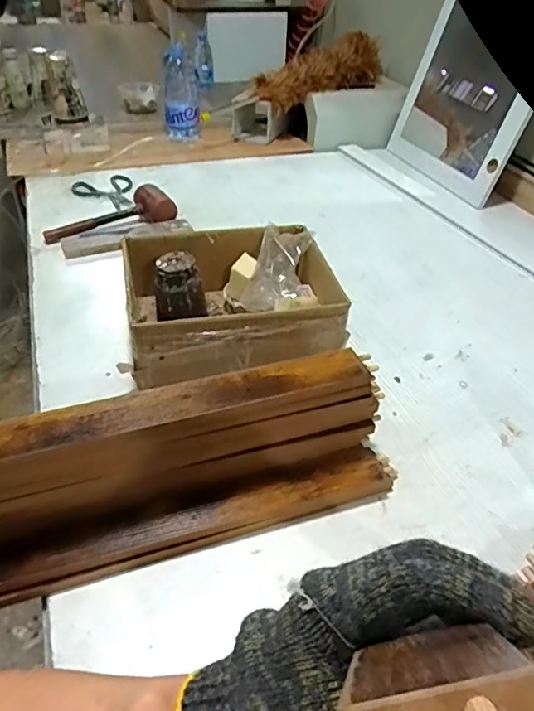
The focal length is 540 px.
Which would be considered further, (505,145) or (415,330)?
(505,145)

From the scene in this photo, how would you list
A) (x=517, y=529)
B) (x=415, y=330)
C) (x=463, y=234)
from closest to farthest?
(x=517, y=529)
(x=415, y=330)
(x=463, y=234)

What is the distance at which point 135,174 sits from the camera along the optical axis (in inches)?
53.47

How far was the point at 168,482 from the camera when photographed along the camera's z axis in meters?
0.60

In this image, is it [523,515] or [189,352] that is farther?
[189,352]

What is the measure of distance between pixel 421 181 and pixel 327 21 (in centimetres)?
109.5

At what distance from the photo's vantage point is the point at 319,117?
62.32 inches

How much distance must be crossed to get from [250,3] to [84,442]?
2.25 m

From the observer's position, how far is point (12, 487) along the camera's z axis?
0.53 meters

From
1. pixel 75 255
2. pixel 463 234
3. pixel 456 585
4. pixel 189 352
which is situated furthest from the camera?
pixel 463 234

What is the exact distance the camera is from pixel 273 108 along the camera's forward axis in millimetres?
1538

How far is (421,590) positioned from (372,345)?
2.244ft

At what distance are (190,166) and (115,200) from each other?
294 millimetres

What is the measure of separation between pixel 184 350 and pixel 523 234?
3.067 ft

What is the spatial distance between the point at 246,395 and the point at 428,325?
1.612ft

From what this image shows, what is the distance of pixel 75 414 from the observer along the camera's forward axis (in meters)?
0.55

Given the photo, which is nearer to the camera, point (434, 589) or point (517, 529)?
point (434, 589)

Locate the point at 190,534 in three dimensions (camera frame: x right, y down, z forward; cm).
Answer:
(-8.4, 19.7, 58.9)

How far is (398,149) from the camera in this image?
159.2 cm

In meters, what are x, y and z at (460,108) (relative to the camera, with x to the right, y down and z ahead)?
(0.653, -0.835, 1.807)

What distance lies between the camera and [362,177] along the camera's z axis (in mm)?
1426

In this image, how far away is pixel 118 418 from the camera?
1.781 feet

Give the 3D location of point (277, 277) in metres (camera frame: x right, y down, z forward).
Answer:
(0.018, -0.136, 0.929)
